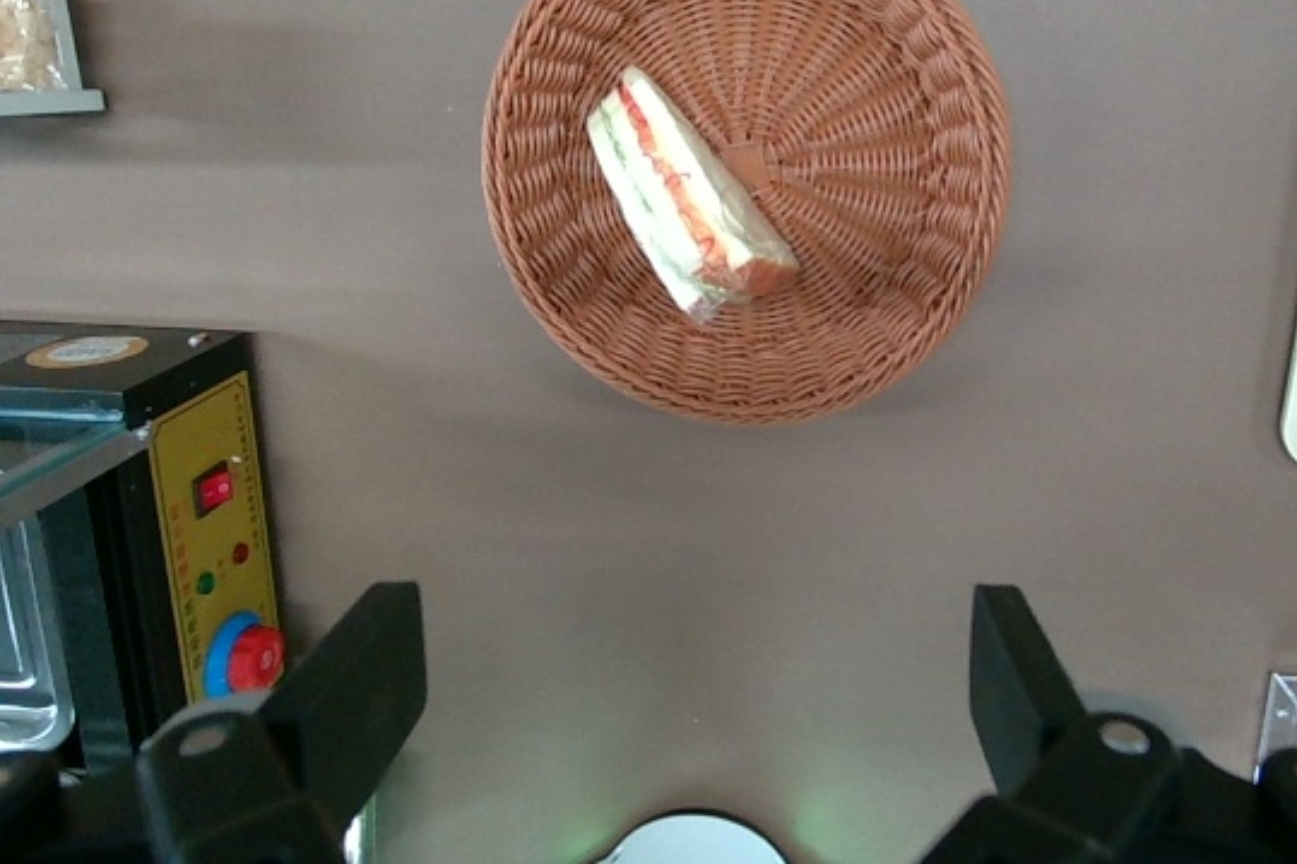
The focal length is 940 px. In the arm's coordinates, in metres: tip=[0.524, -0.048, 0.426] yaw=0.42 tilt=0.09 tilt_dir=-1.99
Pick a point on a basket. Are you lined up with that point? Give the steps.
Basket: at (812, 51)
Going straight down, the gripper lands at: (795, 232)
Gap right in the image ≈ 0.010 m
Gap up in the image ≈ 0.105 m
Image right, in the arm's axes = (cos(yaw), sin(yaw)) = (cos(0.42), sin(0.42)) = (0.913, 0.408)
Image up, in the arm's axes = (-sin(yaw), cos(yaw)) = (-0.408, 0.913)
Move = gap right * image right + gap up * image up = 0.010 * (0.913, 0.408) + 0.105 * (-0.408, 0.913) = (-0.034, 0.100) m
New position = tip + move = (0.524, -0.048) + (-0.034, 0.100) = (0.490, 0.052) m
Distance to move = sqrt((-0.034)^2 + 0.100^2) = 0.106 m
Lined up (within 0.02 m)? 0.106 >= 0.02, so no
